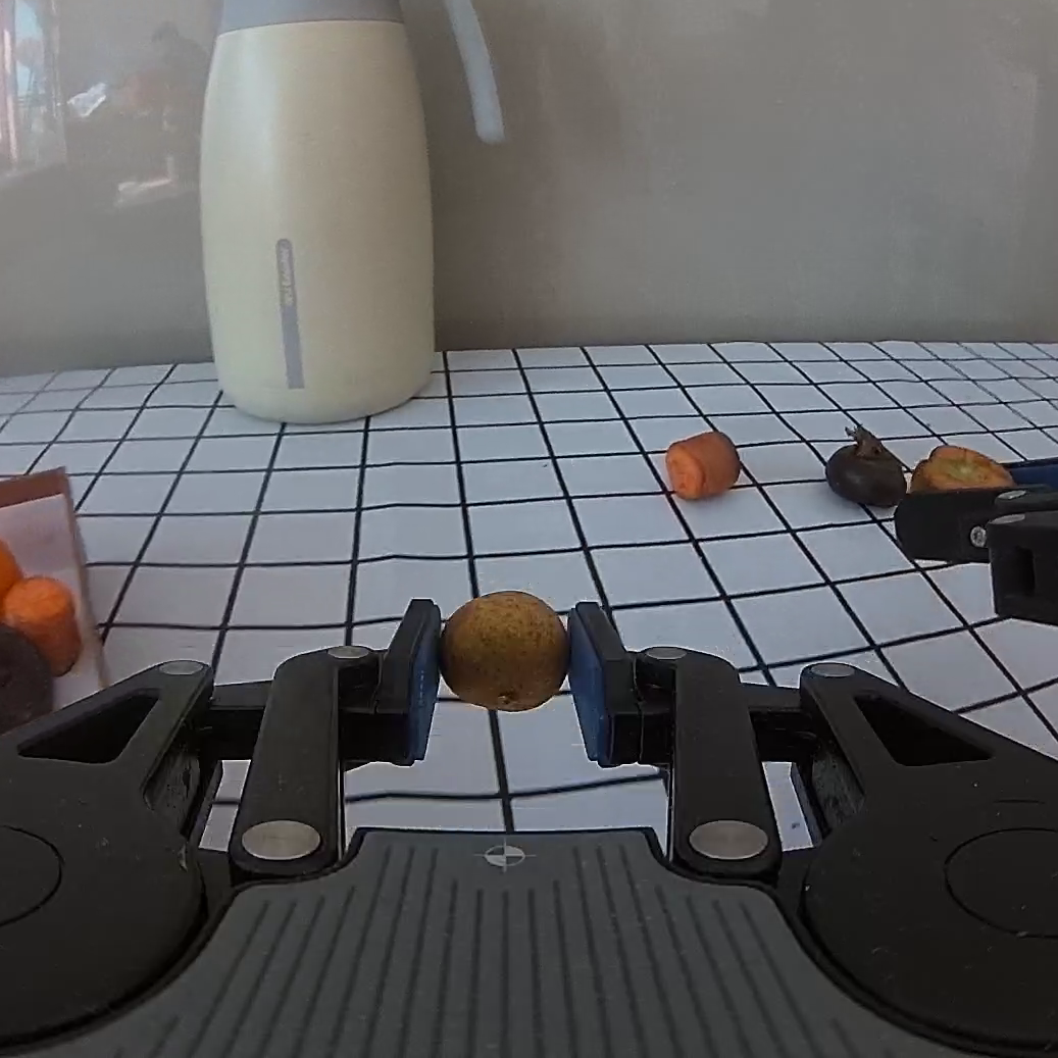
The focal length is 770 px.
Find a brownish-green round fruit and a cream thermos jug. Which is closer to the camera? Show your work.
Brownish-green round fruit: at (503, 650), depth ≈ 13.6 cm
Cream thermos jug: at (315, 194), depth ≈ 36.1 cm
Depths: 13.6 < 36.1
Closer: brownish-green round fruit
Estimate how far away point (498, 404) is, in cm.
44.0
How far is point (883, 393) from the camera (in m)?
0.464
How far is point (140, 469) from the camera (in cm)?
36.7
